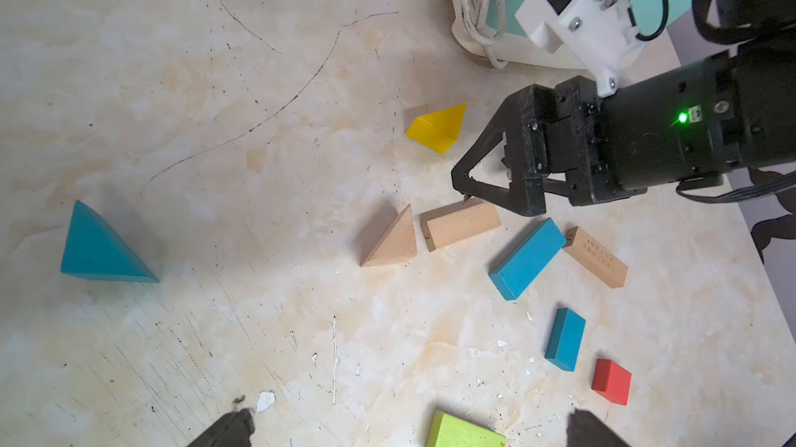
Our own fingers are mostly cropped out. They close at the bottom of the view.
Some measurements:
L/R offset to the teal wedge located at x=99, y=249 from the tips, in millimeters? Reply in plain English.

173 millimeters to the left to line up with the teal wedge located at x=99, y=249.

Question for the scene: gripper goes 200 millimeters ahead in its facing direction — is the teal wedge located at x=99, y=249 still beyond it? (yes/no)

no

